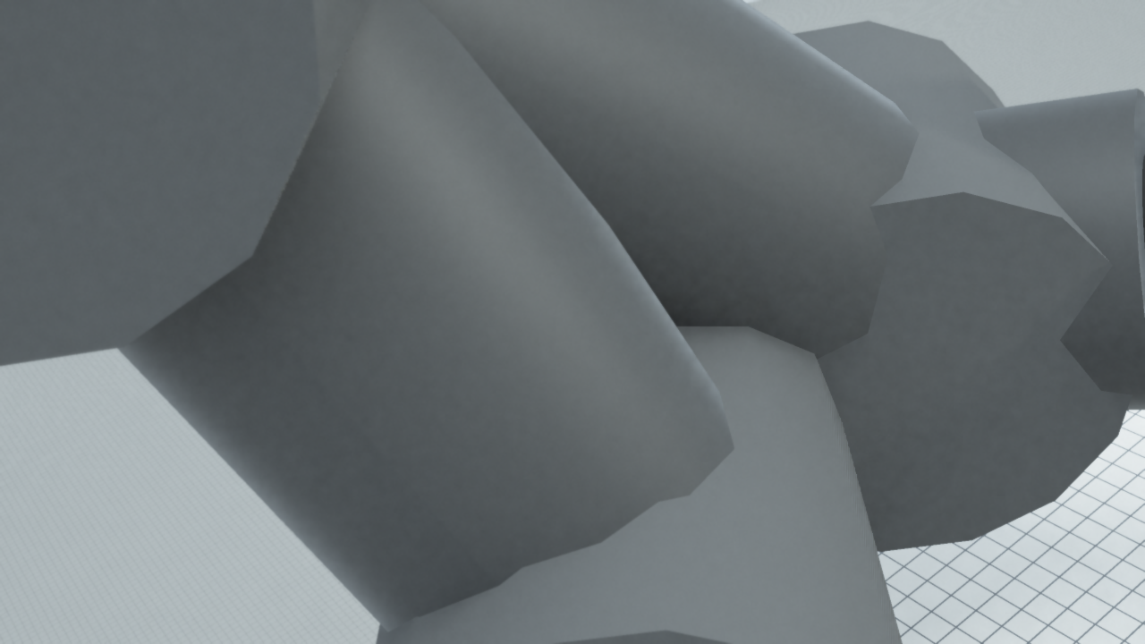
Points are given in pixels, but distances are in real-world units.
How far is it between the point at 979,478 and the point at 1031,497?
0.015 meters

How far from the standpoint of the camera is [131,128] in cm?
14.4

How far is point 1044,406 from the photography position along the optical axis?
0.297 m

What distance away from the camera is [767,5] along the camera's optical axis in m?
2.863

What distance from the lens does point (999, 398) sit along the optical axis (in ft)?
0.970

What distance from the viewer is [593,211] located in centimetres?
21.9

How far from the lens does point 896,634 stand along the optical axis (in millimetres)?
234

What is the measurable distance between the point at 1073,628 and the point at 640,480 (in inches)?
9.13

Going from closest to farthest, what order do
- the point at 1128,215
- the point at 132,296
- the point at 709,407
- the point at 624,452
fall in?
1. the point at 132,296
2. the point at 624,452
3. the point at 709,407
4. the point at 1128,215

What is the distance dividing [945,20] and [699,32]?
8.360 ft

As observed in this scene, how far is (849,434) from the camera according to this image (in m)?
0.302

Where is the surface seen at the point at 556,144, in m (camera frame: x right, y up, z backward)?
(-0.003, 0.030, -0.210)

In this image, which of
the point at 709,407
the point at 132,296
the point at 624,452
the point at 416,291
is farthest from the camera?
the point at 709,407

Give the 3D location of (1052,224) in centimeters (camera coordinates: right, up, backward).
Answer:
(10.5, 2.1, -27.0)

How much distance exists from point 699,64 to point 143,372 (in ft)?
0.365

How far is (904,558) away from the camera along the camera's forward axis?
0.416m

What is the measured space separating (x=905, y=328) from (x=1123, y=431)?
20.9 centimetres

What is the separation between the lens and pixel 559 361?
0.197m

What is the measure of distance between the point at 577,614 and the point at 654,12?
10.5 centimetres

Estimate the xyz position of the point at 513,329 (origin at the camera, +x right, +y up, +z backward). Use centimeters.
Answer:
(-0.9, -0.1, -19.1)

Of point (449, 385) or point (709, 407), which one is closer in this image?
point (449, 385)

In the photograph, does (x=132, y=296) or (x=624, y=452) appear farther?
(x=624, y=452)

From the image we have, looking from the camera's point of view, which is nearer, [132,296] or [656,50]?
[132,296]
